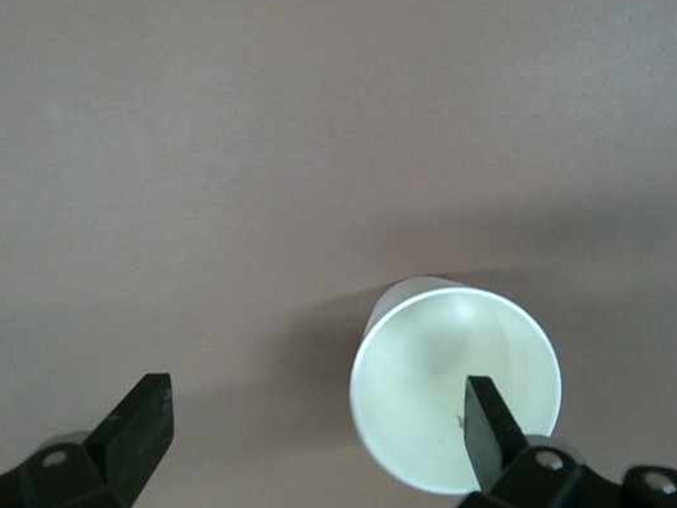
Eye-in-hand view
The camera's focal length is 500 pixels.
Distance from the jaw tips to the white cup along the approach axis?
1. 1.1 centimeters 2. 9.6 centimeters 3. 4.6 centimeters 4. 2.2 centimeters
2
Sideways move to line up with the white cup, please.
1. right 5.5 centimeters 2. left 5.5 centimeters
1
